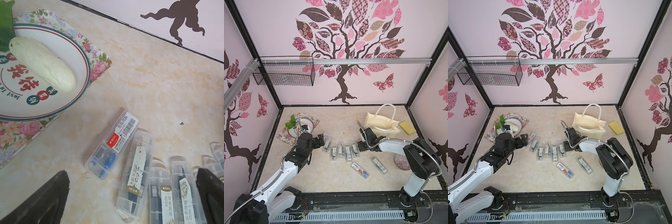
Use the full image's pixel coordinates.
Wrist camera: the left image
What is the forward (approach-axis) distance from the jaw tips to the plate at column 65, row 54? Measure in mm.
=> Close to 239 millimetres.
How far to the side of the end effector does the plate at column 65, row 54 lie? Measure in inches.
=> Something like 5.5 inches to the left.
